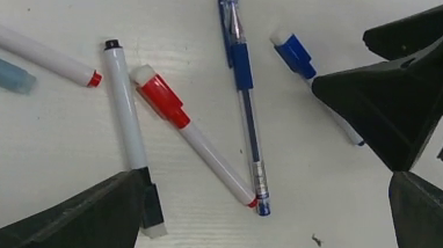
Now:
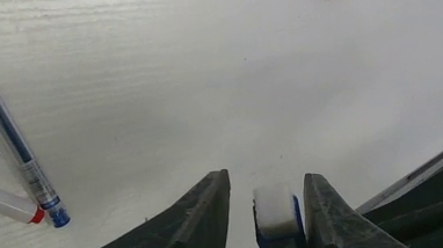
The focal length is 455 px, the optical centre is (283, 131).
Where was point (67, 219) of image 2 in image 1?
[269, 212]
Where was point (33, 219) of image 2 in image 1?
[250, 204]
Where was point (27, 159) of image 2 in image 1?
[257, 159]
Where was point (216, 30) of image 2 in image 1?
hidden
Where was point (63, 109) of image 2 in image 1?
[284, 133]
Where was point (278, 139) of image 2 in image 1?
hidden
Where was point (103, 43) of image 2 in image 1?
hidden
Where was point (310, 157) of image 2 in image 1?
hidden
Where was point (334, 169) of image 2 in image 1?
out of view
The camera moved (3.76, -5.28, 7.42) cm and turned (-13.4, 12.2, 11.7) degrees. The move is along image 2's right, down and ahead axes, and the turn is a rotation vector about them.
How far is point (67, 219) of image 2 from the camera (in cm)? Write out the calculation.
Match in image 1: (269, 212)
Lens distortion: small
Without the rotation = (269, 212) rotated by (13.4, -12.2, -11.7) degrees = (177, 117)
Shift in x = 177 - 67 = 110 px
Pixels from centre = 177 - 283 = -106 px
Depth = (focal length * move right - pixels from centre * move ahead) / shift = (455 * 3.76 - (-106) * 7.42) / 110 = (1710.8 - (-786.52)) / 110 = 2497.32 / 110 = 22.7 cm
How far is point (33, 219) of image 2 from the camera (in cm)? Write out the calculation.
Match in image 1: (250, 204)
Lens distortion: small
Without the rotation = (250, 204) rotated by (13.4, -12.2, -11.7) degrees = (156, 113)
Shift in x = 156 - 33 = 123 px
Pixels from centre = 156 - 283 = -127 px
Depth = (focal length * move right - pixels from centre * move ahead) / shift = (455 * 3.76 - (-127) * 7.42) / 123 = (1710.8 - (-942.34)) / 123 = 2653.14 / 123 = 21.6 cm
